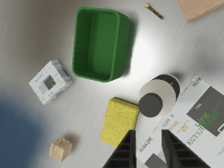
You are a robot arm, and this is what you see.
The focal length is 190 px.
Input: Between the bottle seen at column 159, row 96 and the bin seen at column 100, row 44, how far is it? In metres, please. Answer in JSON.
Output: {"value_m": 0.193}
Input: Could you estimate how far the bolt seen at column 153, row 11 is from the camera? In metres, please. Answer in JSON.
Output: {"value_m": 0.336}
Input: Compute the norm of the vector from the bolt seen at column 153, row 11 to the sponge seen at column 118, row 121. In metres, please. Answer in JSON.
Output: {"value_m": 0.215}
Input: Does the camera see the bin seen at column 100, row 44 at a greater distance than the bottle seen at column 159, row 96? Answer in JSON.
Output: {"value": true}
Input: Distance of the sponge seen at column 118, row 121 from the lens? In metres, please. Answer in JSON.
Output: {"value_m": 0.380}
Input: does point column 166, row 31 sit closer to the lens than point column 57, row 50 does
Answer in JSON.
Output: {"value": true}
